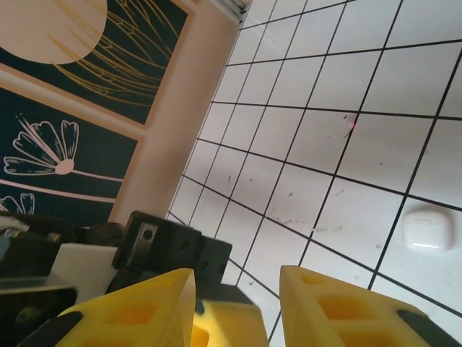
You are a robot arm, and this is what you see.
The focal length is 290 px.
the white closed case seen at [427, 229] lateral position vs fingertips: right 0.212 m
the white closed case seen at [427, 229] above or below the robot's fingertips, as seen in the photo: above
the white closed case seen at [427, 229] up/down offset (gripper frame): down 0.117 m
